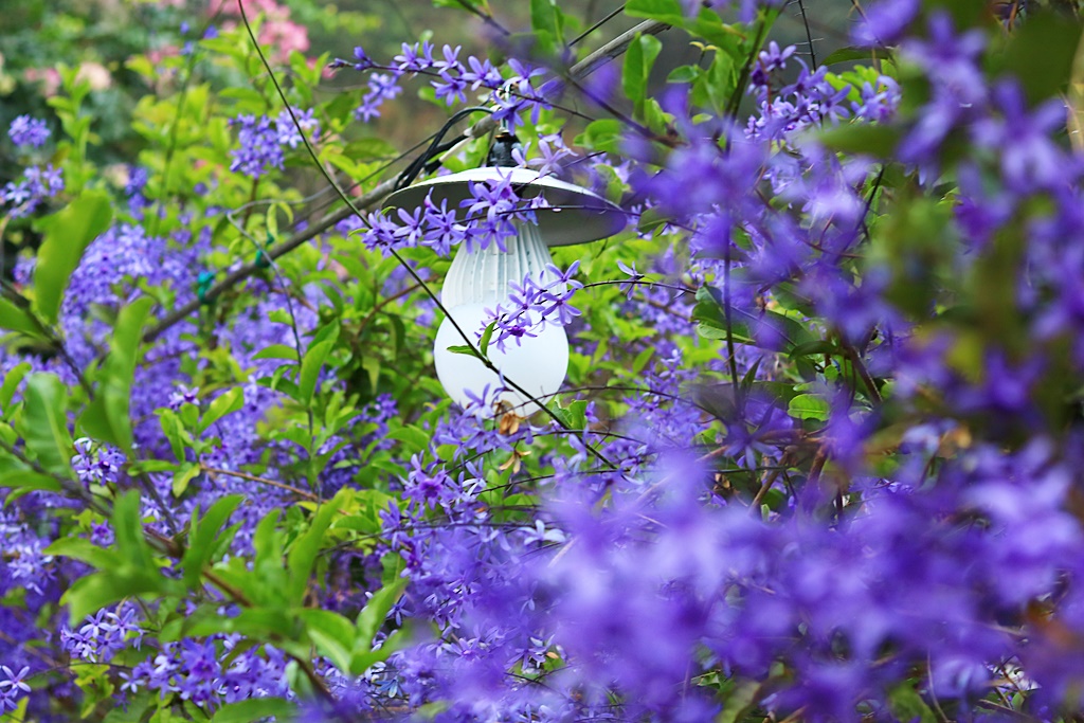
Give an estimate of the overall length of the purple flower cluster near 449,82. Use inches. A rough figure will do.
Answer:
6 inches
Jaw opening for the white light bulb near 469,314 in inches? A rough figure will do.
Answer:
4 inches
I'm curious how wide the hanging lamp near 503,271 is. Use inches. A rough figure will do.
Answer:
7 inches
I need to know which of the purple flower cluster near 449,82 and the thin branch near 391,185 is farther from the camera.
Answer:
the thin branch
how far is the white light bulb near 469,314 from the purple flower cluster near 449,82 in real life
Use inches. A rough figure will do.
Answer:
8 inches
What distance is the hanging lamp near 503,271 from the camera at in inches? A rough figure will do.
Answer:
42 inches
